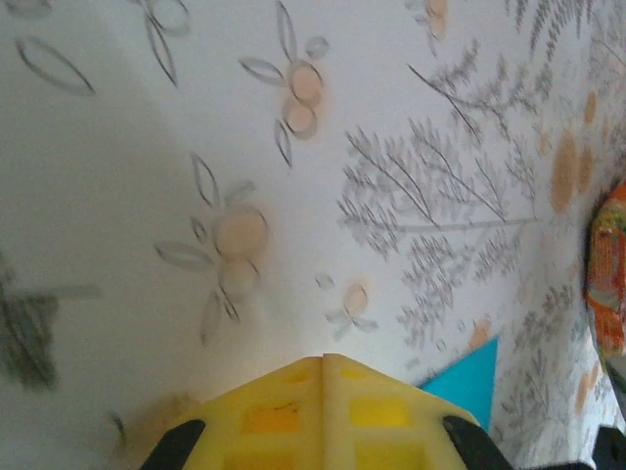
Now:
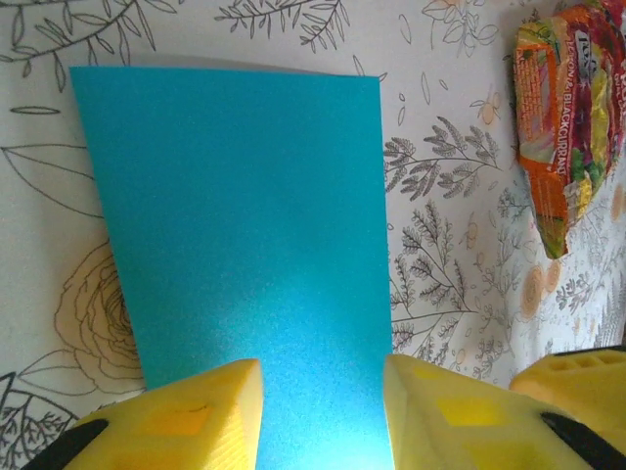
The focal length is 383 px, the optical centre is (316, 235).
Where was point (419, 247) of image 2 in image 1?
[531, 380]
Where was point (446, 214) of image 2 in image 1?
[546, 352]
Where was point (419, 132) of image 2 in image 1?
[540, 303]
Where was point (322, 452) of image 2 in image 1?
out of view
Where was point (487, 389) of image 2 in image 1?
on the gripper
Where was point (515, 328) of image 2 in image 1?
[571, 424]
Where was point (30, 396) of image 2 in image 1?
out of view
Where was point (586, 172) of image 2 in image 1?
out of view
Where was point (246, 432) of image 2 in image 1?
on the gripper
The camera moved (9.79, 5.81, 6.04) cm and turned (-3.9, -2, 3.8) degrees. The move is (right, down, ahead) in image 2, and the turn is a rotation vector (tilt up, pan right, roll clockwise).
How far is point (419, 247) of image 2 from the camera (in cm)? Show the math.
In image 1: (531, 380)
Lens distortion: small
Corrected for the turn = (531, 380) rotated by (3.9, 2, -3.8) degrees = (552, 339)
Disparity in x = 552 − 419 = 133 px
Pixels from centre = 552 − 316 = 236 px
Depth = (focal length × move right − pixels from centre × move ahead) ÷ disparity = (383 × 9.79 − 236 × 6.04) ÷ 133 = (3749.57 − 1425.44) ÷ 133 = 2324.13 ÷ 133 = 17.5 cm
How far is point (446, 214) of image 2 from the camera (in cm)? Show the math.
In image 1: (546, 352)
Lens distortion: small
Corrected for the turn = (546, 352) rotated by (3.9, 2, -3.8) degrees = (567, 310)
Disparity in x = 567 − 446 = 121 px
Pixels from centre = 567 − 316 = 251 px
Depth = (focal length × move right − pixels from centre × move ahead) ÷ disparity = (383 × 9.79 − 251 × 6.04) ÷ 121 = (3749.57 − 1516.04) ÷ 121 = 2233.53 ÷ 121 = 18.5 cm
